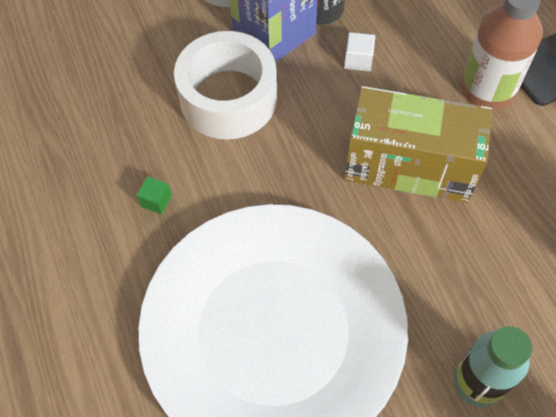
[request] If you measured from the camera, would the point at (305, 327) or the block at (360, 51) be closer?
[reply] the point at (305, 327)
[request] Tell me which of the point at (258, 23) and the bottle at (493, 366) is more distant from the lens.
[reply] the point at (258, 23)
[request] I wonder if the point at (205, 16) is further away from the camera than the plate at (273, 320). Answer yes or no.
[reply] yes
[request] What is the Euclidean distance between the plate at (273, 320) and the bottle at (493, 366)?
[reply] 20.0 cm
[request] How far is it from the point at (39, 348) over to the block at (360, 51)?
[reply] 43.6 cm
[request] Guess how far the point at (39, 348) is from the lens.
[reply] 65.4 cm
[request] how far apart the point at (258, 23) and the point at (305, 327)
[reply] 32.0 cm
[request] The point at (343, 226): less than 40 cm from camera? Answer yes or no.
[reply] no
